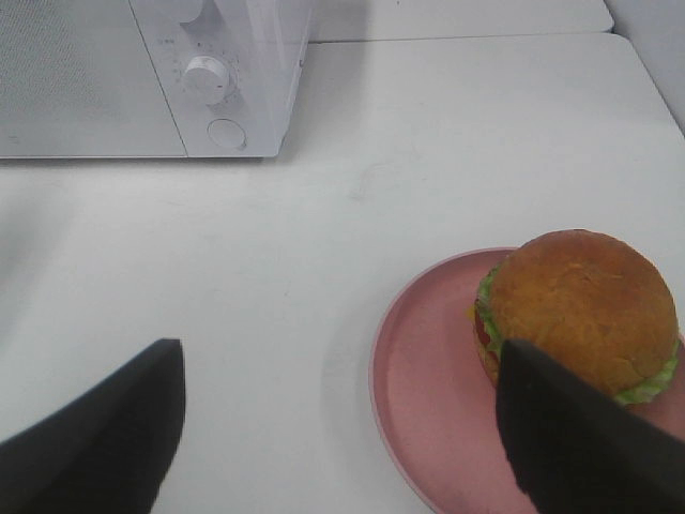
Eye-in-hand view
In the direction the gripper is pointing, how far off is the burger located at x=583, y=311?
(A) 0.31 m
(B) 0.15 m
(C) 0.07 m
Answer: B
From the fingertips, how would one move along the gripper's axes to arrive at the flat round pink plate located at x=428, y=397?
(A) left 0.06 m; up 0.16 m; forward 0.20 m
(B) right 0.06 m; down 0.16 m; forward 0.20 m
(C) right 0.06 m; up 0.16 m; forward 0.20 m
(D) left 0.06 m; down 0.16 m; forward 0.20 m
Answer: B
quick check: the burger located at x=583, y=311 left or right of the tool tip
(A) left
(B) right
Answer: B
